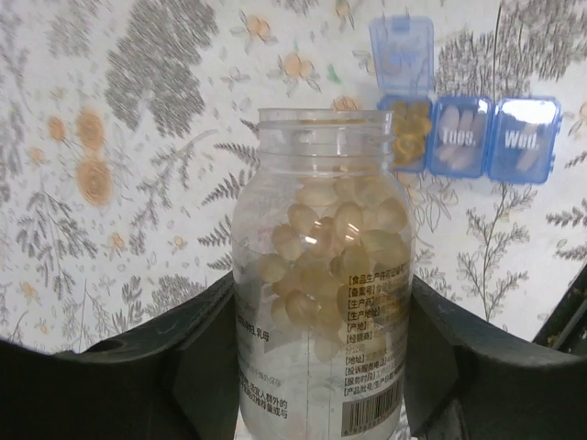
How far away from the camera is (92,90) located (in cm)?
31.7

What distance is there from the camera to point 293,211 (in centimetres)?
9.2

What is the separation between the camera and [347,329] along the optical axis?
93 millimetres

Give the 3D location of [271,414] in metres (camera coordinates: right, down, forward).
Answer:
(-0.005, 0.051, 0.102)

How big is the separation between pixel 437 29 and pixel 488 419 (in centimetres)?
20.0

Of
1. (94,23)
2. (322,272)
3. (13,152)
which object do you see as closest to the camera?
(322,272)

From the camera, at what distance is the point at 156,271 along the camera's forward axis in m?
0.328

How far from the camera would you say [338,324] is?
9.2cm

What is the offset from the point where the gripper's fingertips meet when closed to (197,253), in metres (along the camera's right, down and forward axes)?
(-0.083, 0.005, 0.156)

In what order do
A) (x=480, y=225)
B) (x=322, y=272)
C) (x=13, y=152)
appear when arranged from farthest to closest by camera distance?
(x=13, y=152) > (x=480, y=225) > (x=322, y=272)

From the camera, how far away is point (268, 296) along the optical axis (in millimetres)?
97

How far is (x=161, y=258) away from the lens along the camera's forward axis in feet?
1.057

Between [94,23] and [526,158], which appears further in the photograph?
[94,23]

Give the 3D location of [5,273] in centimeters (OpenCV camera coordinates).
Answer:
(-28.9, 5.4, 42.1)

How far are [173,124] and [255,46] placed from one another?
3.29 inches

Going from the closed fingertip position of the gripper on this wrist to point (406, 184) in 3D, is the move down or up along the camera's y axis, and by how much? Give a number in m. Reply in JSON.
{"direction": "up", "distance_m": 0.041}

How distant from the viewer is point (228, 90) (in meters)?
0.265

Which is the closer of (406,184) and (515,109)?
(515,109)

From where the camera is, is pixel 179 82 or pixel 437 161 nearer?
pixel 437 161

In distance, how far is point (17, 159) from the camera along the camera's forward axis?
0.373 metres

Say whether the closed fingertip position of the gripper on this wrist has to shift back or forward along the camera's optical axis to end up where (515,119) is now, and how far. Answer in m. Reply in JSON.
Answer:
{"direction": "forward", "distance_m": 0.027}

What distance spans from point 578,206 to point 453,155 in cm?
7.1

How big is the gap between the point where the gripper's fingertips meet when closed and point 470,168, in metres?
0.098

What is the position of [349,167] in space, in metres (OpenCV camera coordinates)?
(0.013, -0.012, 0.092)

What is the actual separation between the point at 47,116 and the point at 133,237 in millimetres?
126

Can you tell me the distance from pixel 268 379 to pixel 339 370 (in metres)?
0.019

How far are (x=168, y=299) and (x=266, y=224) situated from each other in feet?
0.855
